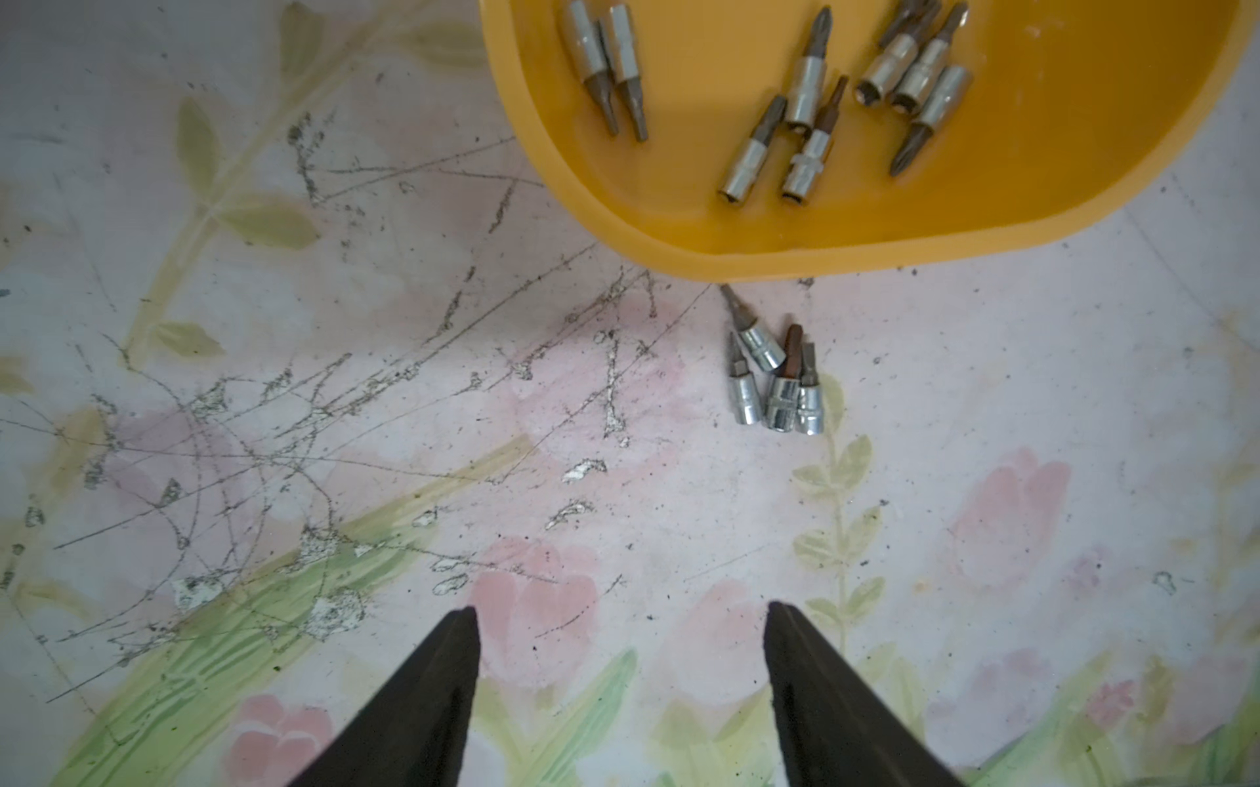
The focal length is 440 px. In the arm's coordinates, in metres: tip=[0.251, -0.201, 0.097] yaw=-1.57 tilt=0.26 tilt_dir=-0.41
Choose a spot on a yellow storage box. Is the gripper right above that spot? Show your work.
Yellow storage box: at (615, 224)
Going straight down, the gripper lands at: (599, 467)
Gap right in the image ≈ 0.000 m
Gap up in the image ≈ 0.080 m
Image right, in the arm's axes = (cos(yaw), sin(yaw)) = (cos(-1.57), sin(-1.57)) = (0.001, -1.000)
Image up, in the arm's axes = (-sin(yaw), cos(yaw)) = (1.000, 0.001)
Move = gap right · image right + gap up · image up = 0.000 · (0.001, -1.000) + 0.080 · (1.000, 0.001) = (0.080, 0.000) m
Goal = tip + move = (0.251, -0.201) + (0.080, 0.000) = (0.331, -0.201) m
Distance to move = √(0.080² + 0.000²) = 0.080 m
Lined up (within 0.02 m)? 0.080 ≥ 0.02, so no
